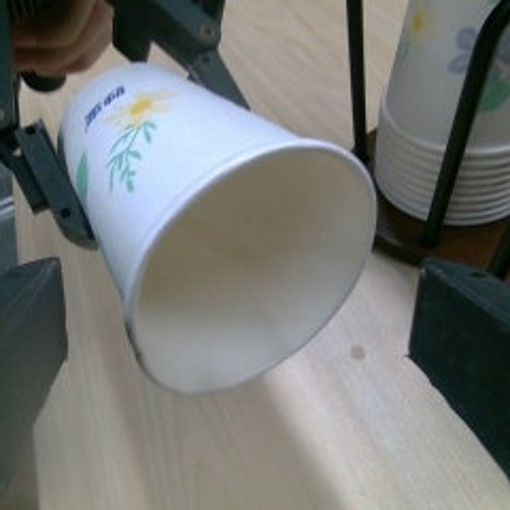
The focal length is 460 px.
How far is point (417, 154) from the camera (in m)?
0.20
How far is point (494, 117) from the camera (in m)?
0.17
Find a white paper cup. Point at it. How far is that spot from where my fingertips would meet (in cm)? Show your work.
Where the fingertips would meet: pixel (233, 281), depth ≈ 11.2 cm
White paper cup: pixel (171, 164), depth ≈ 9.0 cm
Forward = object depth - fingertip depth = 9.0 - 11.2 = -2.2 cm
Right of the fingertips ≈ -1.4 cm
Down from the fingertips ≈ -2.4 cm
Straight-line distance = √(forward² + right² + down²) = √((-2.2)² + (-1.4)² + (-2.4)²) = 3.5 cm
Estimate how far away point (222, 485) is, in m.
0.18
